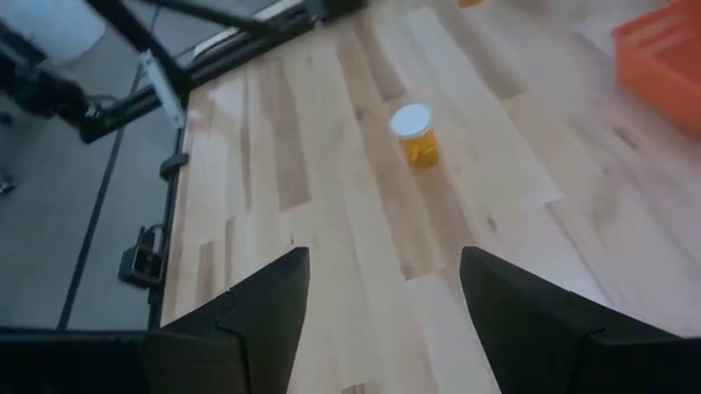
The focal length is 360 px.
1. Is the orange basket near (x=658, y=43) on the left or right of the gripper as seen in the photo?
From what I can see, right.
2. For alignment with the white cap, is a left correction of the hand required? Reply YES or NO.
NO
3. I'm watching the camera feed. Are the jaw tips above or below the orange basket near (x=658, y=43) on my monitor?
The jaw tips appear below the orange basket near (x=658, y=43) in the picture.
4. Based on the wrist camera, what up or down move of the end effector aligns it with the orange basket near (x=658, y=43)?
7.9 centimeters up.
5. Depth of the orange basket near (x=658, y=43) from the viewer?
I'd estimate 37.0 centimeters.
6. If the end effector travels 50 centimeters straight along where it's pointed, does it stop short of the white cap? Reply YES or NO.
NO
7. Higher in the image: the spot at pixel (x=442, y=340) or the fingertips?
In the image, the fingertips appear higher than the spot at pixel (x=442, y=340).
